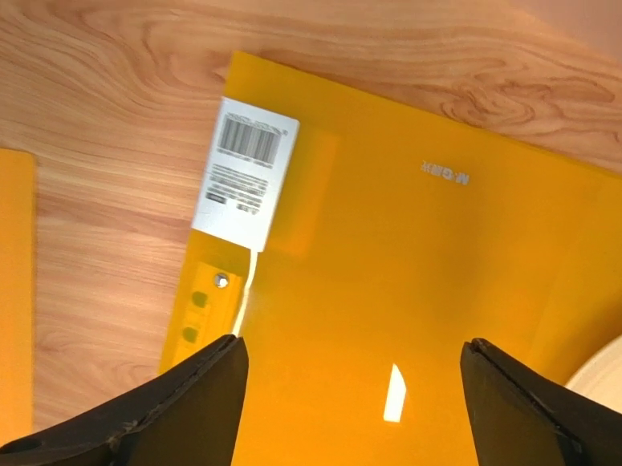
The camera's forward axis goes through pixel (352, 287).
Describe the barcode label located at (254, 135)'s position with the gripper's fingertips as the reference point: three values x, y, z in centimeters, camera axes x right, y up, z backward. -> (-5.0, 9.4, -11.3)
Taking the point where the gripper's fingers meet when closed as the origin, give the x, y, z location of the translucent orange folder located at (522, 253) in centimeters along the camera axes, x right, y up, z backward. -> (8.8, 3.4, -11.6)
